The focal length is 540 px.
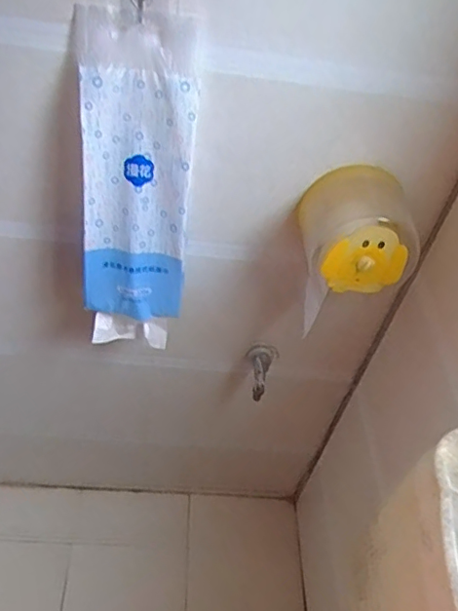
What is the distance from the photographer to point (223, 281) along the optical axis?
0.969 metres

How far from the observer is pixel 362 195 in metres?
0.853

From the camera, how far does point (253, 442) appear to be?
1436 millimetres

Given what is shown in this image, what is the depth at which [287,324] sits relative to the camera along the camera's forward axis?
1.058 meters

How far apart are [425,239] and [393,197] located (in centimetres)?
10.1

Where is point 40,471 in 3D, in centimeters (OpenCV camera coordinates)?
(-54.0, 47.5, 152.1)

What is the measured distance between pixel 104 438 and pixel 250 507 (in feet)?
1.654

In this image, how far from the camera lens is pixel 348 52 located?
2.382ft

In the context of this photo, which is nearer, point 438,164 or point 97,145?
point 97,145

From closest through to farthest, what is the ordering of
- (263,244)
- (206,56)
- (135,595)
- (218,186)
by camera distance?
(206,56), (218,186), (263,244), (135,595)

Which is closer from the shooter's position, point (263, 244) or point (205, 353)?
point (263, 244)

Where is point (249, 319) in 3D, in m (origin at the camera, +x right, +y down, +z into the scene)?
(0.040, 0.027, 1.053)

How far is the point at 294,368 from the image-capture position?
46.53 inches

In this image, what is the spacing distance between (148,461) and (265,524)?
398 millimetres

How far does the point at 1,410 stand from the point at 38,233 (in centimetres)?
58.2

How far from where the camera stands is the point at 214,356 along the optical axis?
1166 millimetres

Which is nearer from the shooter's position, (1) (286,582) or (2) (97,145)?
(2) (97,145)

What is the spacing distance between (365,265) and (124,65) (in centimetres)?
42.2

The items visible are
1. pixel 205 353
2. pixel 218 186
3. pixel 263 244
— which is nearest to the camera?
pixel 218 186

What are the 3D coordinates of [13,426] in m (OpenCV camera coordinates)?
(-0.563, 0.316, 1.390)

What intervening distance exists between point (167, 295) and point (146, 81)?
1.092 feet

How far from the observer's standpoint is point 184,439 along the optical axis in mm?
1465

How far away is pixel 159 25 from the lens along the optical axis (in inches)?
27.13
